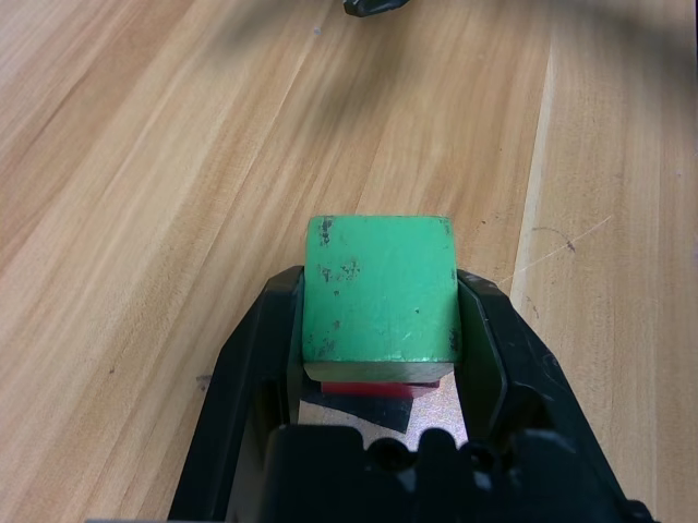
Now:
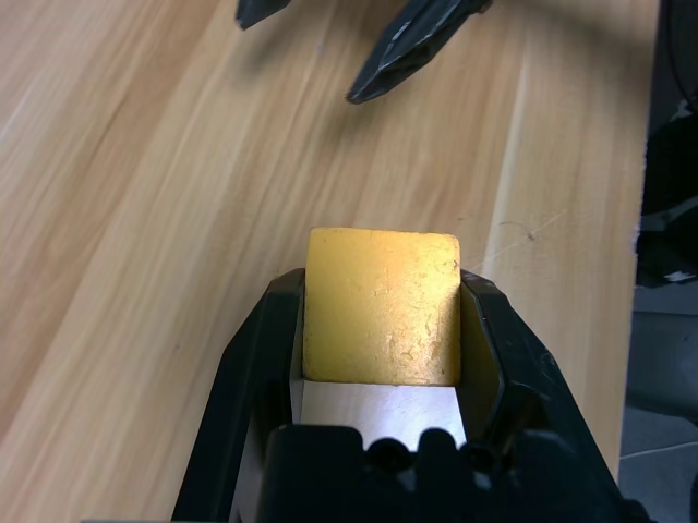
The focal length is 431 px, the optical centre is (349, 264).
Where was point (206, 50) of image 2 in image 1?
[187, 29]
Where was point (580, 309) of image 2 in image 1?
[640, 337]
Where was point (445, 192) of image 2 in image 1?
[464, 190]
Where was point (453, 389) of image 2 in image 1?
hidden
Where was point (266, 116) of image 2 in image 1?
[251, 99]
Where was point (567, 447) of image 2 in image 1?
on the gripper
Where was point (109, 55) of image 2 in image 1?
[74, 29]
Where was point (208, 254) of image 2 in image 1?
[166, 254]
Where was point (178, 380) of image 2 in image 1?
[108, 417]
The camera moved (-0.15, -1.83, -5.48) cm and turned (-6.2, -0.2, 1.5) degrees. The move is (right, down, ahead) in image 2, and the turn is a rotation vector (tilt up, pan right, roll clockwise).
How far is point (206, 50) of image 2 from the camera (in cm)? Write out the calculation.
In image 1: (187, 29)
Lens distortion: small
Without the rotation = (187, 29) rotated by (6.2, 0.2, -1.5) degrees = (171, -30)
Disparity in y = -30 − 50 = -80 px
Pixels from centre = -30 − 264 = -294 px
Depth = (focal length × move down − pixels from centre × move ahead) ÷ disparity = (431 × (-1.83) − (-294) × (-5.48)) ÷ (-80) = (-788.73 − 1611.12) ÷ (-80) = -2399.85 ÷ (-80) = 30.0 cm
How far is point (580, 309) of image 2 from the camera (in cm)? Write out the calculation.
In image 1: (640, 337)
Lens distortion: small
Without the rotation = (640, 337) rotated by (6.2, 0.2, -1.5) degrees = (640, 282)
Disparity in x = 640 − 580 = 60 px
Pixels from centre = 640 − 349 = 291 px
Depth = (focal length × move right − pixels from centre × move ahead) ÷ disparity = (431 × (-0.15) − 291 × (-5.48)) ÷ 60 = (-64.65 − (-1594.68)) ÷ 60 = 1530.03 ÷ 60 = 25.5 cm
